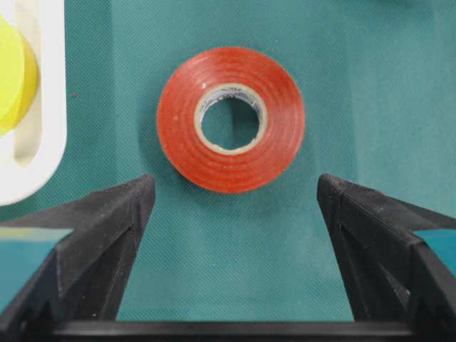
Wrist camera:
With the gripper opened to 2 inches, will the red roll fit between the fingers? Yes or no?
no
